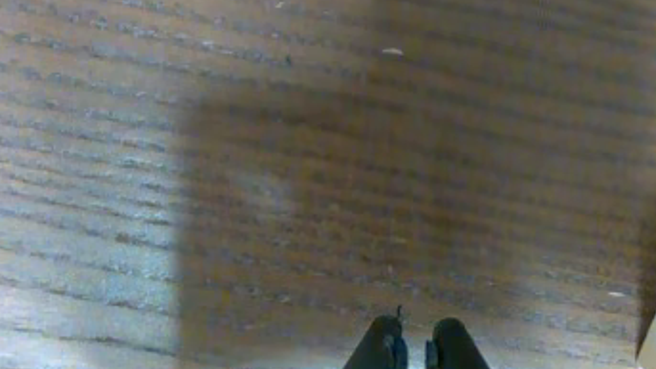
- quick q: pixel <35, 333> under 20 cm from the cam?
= Yes
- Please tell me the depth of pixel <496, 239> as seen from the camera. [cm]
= 10.8
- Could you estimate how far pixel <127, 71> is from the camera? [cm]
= 10.4
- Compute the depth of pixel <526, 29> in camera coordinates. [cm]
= 10.2
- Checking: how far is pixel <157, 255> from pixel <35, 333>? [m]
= 0.024
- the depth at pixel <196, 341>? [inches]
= 4.4
